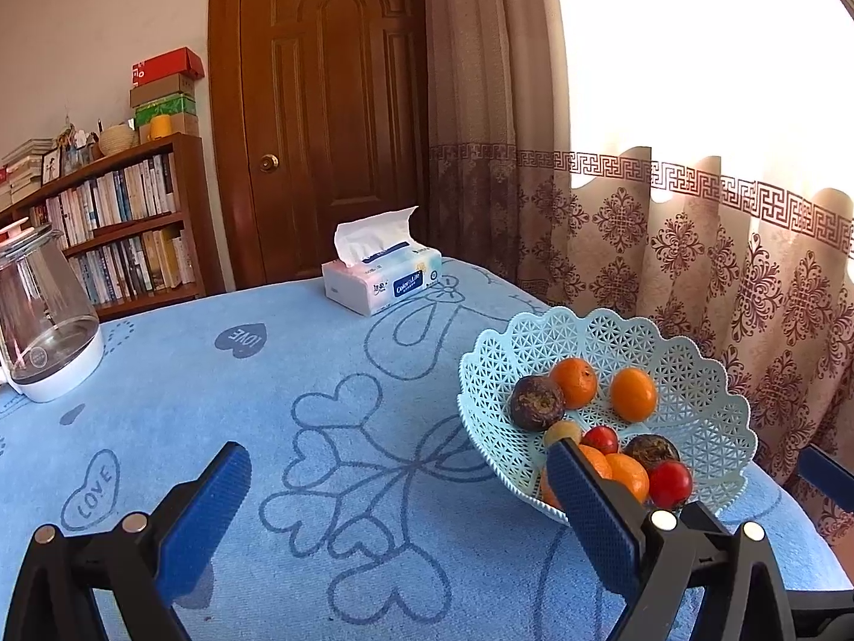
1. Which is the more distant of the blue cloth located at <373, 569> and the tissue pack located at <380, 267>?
tissue pack
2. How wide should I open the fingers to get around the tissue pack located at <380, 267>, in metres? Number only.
0.128
